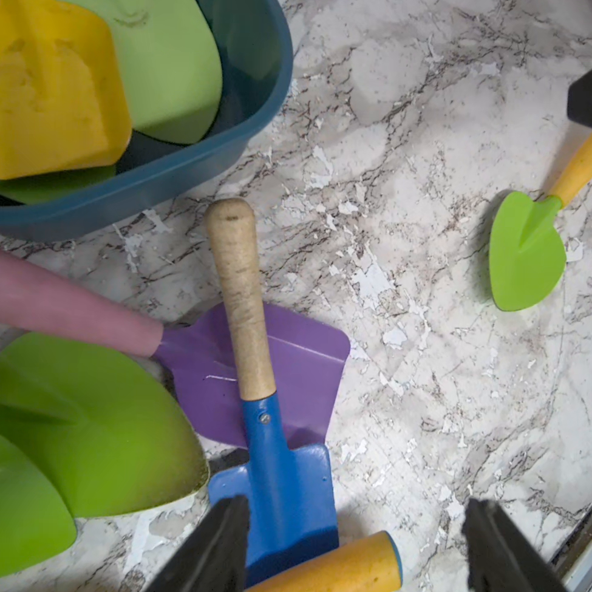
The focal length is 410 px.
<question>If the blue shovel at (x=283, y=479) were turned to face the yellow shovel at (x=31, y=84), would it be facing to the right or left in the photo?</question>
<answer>left</answer>
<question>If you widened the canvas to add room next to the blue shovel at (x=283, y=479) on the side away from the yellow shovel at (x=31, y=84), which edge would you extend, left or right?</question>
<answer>right</answer>
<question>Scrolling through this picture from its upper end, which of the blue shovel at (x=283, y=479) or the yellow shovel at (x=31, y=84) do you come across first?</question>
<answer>the yellow shovel</answer>
